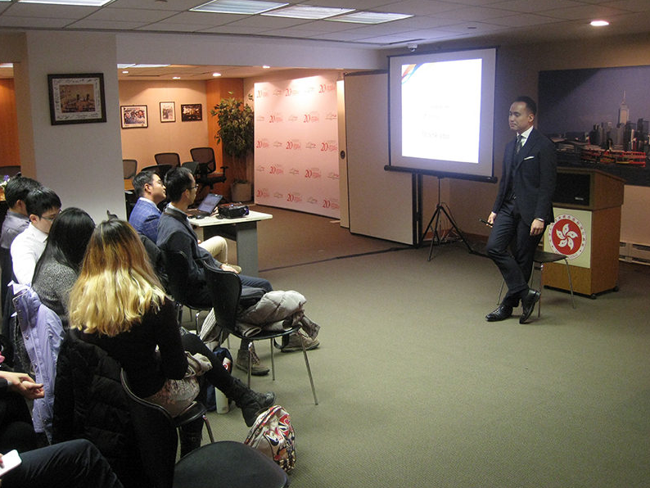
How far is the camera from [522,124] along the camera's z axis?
490 cm

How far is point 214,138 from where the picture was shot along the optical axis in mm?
13703

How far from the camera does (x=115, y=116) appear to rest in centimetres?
605

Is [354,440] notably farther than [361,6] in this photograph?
No

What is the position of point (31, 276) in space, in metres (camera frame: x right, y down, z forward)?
(-1.58, 0.17, 3.35)

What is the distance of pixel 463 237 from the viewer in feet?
24.8

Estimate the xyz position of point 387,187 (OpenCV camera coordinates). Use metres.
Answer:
(0.82, -0.73, 8.09)

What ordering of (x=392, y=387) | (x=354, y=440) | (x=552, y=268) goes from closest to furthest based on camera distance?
(x=354, y=440) → (x=392, y=387) → (x=552, y=268)

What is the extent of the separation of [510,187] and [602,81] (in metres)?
2.46

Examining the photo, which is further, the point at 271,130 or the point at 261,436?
the point at 271,130

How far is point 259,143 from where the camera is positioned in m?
12.3

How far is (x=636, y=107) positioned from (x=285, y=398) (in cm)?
484

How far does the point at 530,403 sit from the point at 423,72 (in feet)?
15.0

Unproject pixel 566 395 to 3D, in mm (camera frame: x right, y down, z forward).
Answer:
(1411, 886, 3623)

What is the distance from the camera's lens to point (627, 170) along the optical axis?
6293 mm

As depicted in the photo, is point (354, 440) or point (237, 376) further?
point (237, 376)

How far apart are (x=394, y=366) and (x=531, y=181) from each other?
73.7 inches

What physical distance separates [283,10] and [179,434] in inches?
138

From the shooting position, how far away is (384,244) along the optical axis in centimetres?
805

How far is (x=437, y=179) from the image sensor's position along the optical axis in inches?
321

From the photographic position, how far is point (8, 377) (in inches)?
95.1

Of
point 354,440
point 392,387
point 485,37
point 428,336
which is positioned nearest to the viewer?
point 354,440

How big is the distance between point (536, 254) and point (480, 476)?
9.02ft
